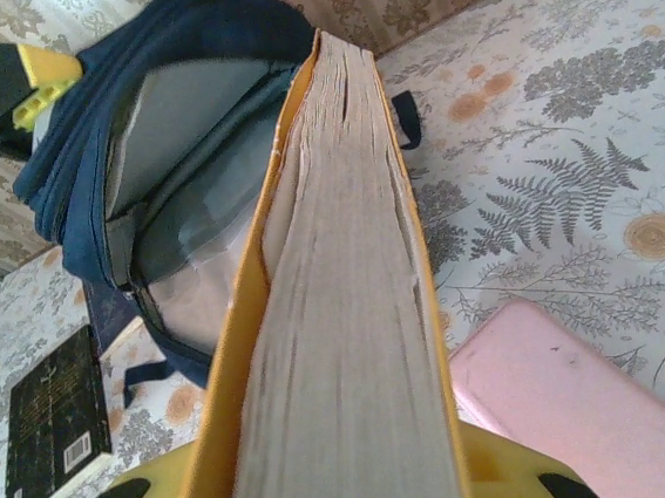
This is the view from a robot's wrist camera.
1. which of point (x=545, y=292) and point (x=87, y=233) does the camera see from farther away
Point (x=545, y=292).
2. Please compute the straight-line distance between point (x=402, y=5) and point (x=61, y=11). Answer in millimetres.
437mm.
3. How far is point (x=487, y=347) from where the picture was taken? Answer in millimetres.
328mm.
